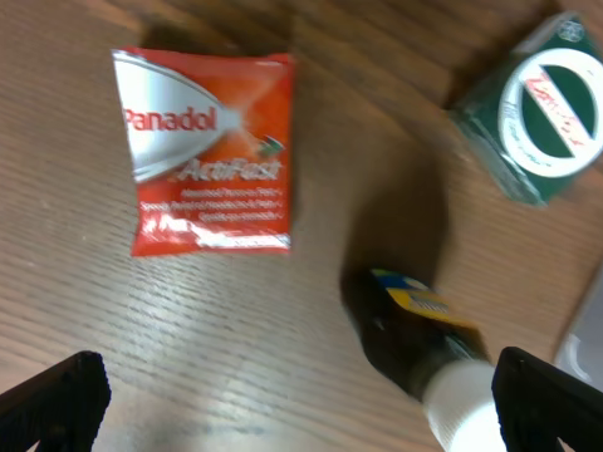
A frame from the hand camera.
the white cap seen at x=459, y=399 left/right from fingers (m) = right 0.051
L/R offset from the fingertips to the small green box seen at x=543, y=114 (m) = right 0.118
forward gap from the jaw tips along the gripper's axis to the white cap seen at x=459, y=399 (m) = 0.016
the small green box seen at x=543, y=114 vertical offset from gripper line, tool frame (m) = up 0.036
remaining fingertip advance to the small green box seen at x=543, y=114 (m) = 0.122
